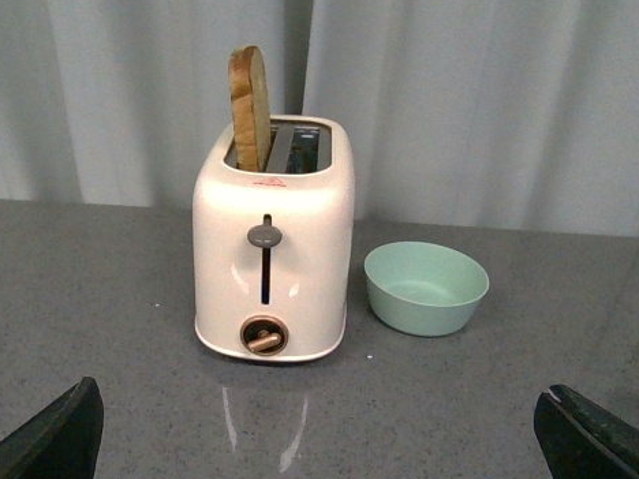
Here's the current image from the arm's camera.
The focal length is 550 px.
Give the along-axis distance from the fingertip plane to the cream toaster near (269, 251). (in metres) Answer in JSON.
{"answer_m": 0.281}
